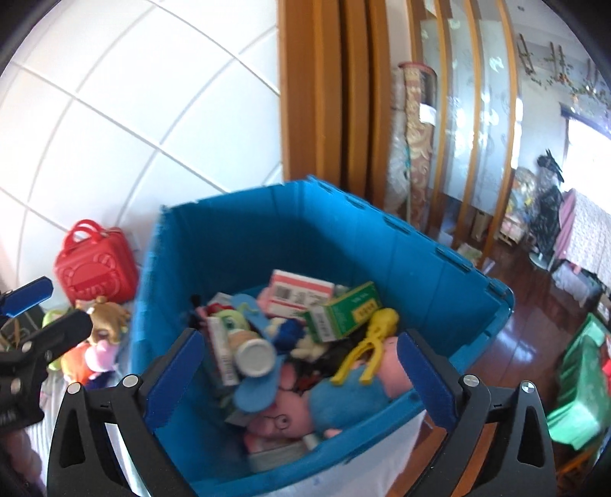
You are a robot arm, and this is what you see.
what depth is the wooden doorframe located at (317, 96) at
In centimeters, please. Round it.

69 centimeters

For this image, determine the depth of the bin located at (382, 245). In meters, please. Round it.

0.41 meters

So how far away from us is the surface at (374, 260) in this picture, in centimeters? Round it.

43 centimeters

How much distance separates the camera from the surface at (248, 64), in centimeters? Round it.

61 centimeters

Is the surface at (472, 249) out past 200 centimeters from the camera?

no

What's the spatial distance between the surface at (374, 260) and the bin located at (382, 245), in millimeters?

38 millimeters

